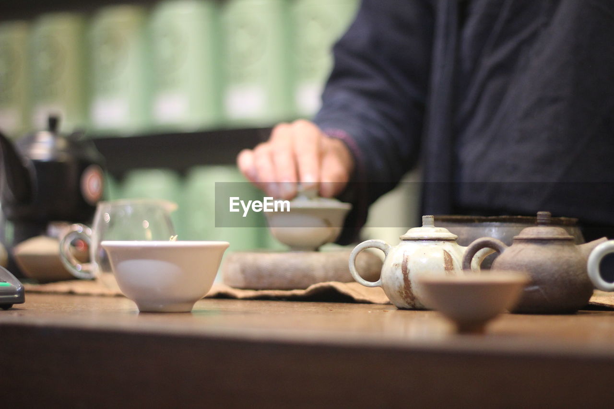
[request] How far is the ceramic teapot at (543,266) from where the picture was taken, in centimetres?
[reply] 75.3
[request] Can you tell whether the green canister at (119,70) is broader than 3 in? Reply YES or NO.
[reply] YES
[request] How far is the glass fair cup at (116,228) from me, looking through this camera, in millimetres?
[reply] 1049
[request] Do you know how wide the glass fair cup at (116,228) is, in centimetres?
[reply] 9.5
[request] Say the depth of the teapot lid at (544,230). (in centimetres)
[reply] 77.3
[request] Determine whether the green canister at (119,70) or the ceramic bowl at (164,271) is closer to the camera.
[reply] ceramic bowl
